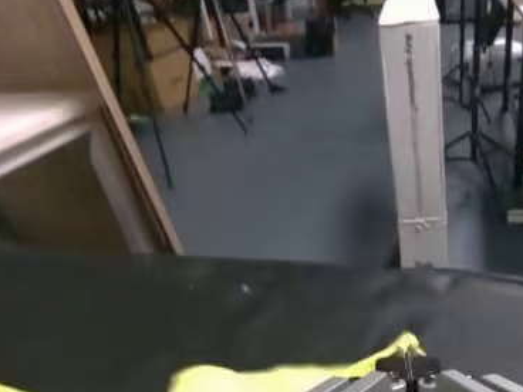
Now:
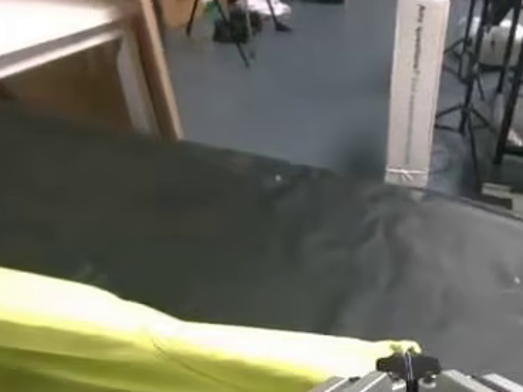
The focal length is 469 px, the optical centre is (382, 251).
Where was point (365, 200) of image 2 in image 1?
[368, 304]
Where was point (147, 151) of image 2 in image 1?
[75, 278]
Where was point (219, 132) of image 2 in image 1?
[224, 205]
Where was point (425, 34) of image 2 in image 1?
[417, 66]
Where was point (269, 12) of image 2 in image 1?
[261, 76]
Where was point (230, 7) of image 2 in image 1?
[225, 79]
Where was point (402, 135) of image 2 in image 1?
[411, 181]
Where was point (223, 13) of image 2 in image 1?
[216, 86]
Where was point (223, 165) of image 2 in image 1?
[173, 282]
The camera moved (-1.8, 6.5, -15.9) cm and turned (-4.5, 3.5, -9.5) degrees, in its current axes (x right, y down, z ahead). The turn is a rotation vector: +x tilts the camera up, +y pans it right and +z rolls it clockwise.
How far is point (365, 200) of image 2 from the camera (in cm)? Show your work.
Match in image 1: (368, 304)
Lens distortion: small
Corrected for the turn = (368, 304) rotated by (4.5, -3.5, 9.5) degrees = (334, 262)
Shift in y = 262 − 200 = 62 px
Pixels from centre = 262 − 251 = 11 px
Depth = (focal length × move down − pixels from centre × move ahead) ÷ shift = (469 × 6.5 − 11 × (-15.9)) ÷ 62 = (3048.5 − (-174.9)) ÷ 62 = 3223.4 ÷ 62 = 52.0 cm
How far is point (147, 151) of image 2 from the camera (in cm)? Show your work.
Match in image 1: (75, 278)
Lens distortion: small
Corrected for the turn = (75, 278) rotated by (4.5, -3.5, 9.5) degrees = (34, 186)
Shift in x = 34 − 147 = -113 px
Pixels from centre = 34 − 382 = -348 px
Depth = (focal length × move right − pixels from centre × move ahead) ÷ shift = (469 × (-1.8) − (-348) × (-15.9)) ÷ (-113) = (-844.2 − 5533.2) ÷ (-113) = -6377.4 ÷ (-113) = 56.4 cm
